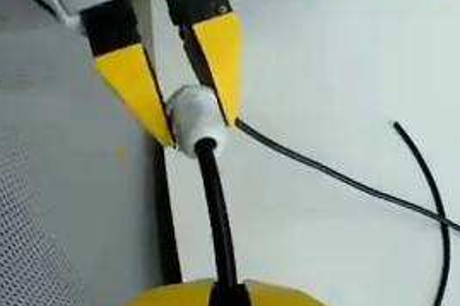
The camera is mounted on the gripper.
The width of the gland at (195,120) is 0.8 inches.
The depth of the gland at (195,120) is 5.5 inches.
